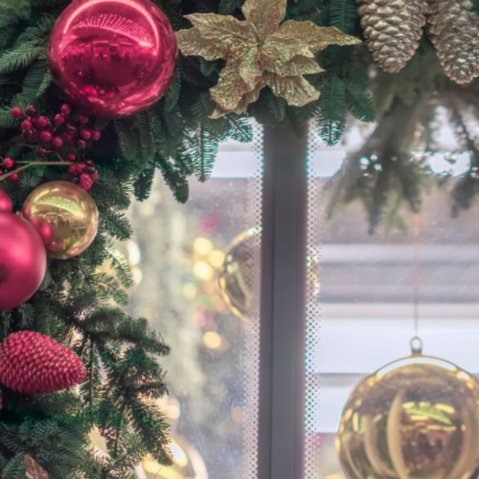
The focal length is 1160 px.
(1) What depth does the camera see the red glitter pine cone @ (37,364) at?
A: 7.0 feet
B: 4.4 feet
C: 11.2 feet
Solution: B
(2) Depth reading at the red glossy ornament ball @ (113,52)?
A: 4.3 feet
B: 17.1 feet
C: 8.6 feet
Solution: A
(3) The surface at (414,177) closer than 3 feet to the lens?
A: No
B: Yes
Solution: A
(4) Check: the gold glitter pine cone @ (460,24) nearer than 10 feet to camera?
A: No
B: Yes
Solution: B
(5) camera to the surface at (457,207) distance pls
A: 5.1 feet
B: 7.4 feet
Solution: A
